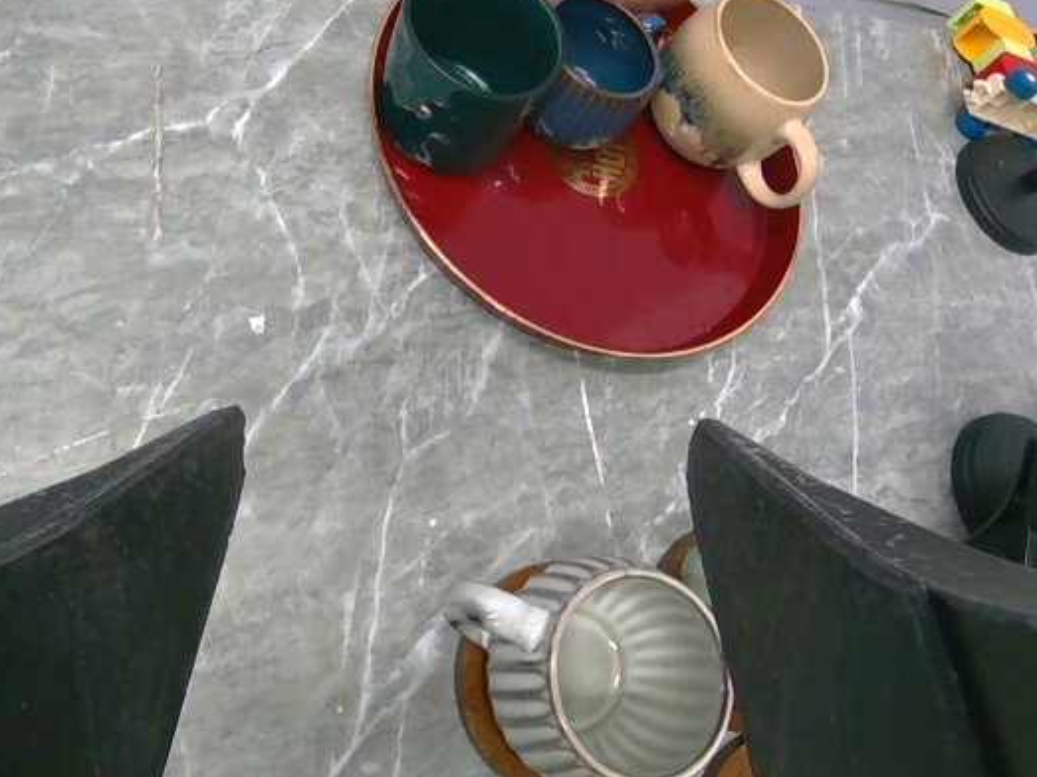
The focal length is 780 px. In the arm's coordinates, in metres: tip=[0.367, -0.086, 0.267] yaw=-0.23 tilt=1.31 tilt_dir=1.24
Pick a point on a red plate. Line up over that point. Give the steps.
Red plate: pixel (623, 250)
Spot straight below the gripper: (294, 574)
Error right in the picture ≈ 0.177 m
Error up in the picture ≈ 0.205 m
Picture right, in the arm's axes = (cos(yaw), sin(yaw)) = (cos(-0.23), sin(-0.23)) = (0.974, -0.228)
Picture up, in the arm's axes = (-sin(yaw), cos(yaw)) = (0.228, 0.974)
Move = error right × picture right + error up × picture up = 0.177 × (0.974, -0.228) + 0.205 × (0.228, 0.974) = (0.219, 0.159) m
New position = tip + move = (0.367, -0.086) + (0.219, 0.159) = (0.586, 0.073) m
Length of the move = √(0.219² + 0.159²) = 0.271 m
Lined up to begin with (within 0.02 m)? 0.271 ≥ 0.02, so no
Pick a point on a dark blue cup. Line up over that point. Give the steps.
Dark blue cup: pixel (619, 66)
Spot straight below the gripper: (294, 574)
Error right in the picture ≈ 0.157 m
Error up in the picture ≈ 0.311 m
Picture right, in the arm's axes = (cos(yaw), sin(yaw)) = (cos(-0.23), sin(-0.23)) = (0.974, -0.228)
Picture up, in the arm's axes = (-sin(yaw), cos(yaw)) = (0.228, 0.974)
Move = error right × picture right + error up × picture up = 0.157 × (0.974, -0.228) + 0.311 × (0.228, 0.974) = (0.224, 0.267) m
New position = tip + move = (0.367, -0.086) + (0.224, 0.267) = (0.591, 0.181) m
Length of the move = √(0.224² + 0.267²) = 0.349 m
Lined up to begin with (within 0.02 m)? 0.349 ≥ 0.02, so no
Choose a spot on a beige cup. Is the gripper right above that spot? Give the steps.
Beige cup: pixel (742, 38)
Spot straight below the gripper: (294, 574)
Error right in the picture ≈ 0.234 m
Error up in the picture ≈ 0.338 m
Picture right, in the arm's axes = (cos(yaw), sin(yaw)) = (cos(-0.23), sin(-0.23)) = (0.974, -0.228)
Picture up, in the arm's axes = (-sin(yaw), cos(yaw)) = (0.228, 0.974)
Move = error right × picture right + error up × picture up = 0.234 × (0.974, -0.228) + 0.338 × (0.228, 0.974) = (0.305, 0.276) m
New position = tip + move = (0.367, -0.086) + (0.305, 0.276) = (0.672, 0.190) m
Length of the move = √(0.305² + 0.276²) = 0.411 m
Lined up (within 0.02 m)? 0.411 ≥ 0.02, so no
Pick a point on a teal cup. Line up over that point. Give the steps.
Teal cup: pixel (478, 38)
Spot straight below the gripper: (294, 574)
Error right in the picture ≈ 0.062 m
Error up in the picture ≈ 0.296 m
Picture right, in the arm's axes = (cos(yaw), sin(yaw)) = (cos(-0.23), sin(-0.23)) = (0.974, -0.228)
Picture up, in the arm's axes = (-sin(yaw), cos(yaw)) = (0.228, 0.974)
Move = error right × picture right + error up × picture up = 0.062 × (0.974, -0.228) + 0.296 × (0.228, 0.974) = (0.128, 0.274) m
New position = tip + move = (0.367, -0.086) + (0.128, 0.274) = (0.495, 0.188) m
Length of the move = √(0.128² + 0.274²) = 0.302 m
Lined up to begin with (within 0.02 m)? 0.302 ≥ 0.02, so no
